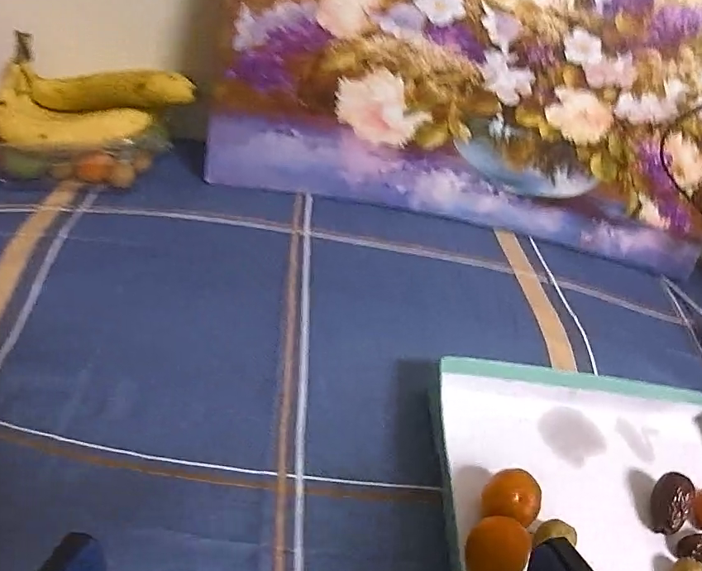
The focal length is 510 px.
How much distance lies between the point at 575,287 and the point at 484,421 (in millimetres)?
223

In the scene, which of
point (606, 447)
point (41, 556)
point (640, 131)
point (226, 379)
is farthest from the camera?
point (640, 131)

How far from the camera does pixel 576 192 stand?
1.663 ft

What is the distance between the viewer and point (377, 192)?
1.625 ft

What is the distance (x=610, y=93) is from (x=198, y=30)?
422 millimetres

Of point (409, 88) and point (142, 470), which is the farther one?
point (409, 88)

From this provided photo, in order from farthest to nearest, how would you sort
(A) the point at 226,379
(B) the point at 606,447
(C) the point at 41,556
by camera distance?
(B) the point at 606,447 > (A) the point at 226,379 > (C) the point at 41,556

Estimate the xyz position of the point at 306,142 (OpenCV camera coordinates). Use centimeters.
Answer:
(-4.0, -13.6, 46.5)

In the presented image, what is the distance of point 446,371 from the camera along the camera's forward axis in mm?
322

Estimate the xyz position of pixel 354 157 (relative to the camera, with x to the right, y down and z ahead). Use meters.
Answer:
(0.004, -0.123, 0.477)

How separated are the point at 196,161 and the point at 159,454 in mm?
340

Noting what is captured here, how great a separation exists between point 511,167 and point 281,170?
0.227 metres

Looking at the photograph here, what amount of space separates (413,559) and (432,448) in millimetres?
75

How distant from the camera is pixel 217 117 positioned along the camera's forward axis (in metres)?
0.446

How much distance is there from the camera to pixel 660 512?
278mm

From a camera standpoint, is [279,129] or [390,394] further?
[279,129]

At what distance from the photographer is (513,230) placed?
525 mm

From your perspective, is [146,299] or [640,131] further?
[640,131]

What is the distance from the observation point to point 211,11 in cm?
45.8

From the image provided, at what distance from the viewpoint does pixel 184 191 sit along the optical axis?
0.455 metres

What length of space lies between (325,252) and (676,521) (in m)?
0.340

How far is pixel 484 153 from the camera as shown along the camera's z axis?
0.483 m

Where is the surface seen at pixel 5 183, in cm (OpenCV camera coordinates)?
(-34.5, -12.3, 42.7)
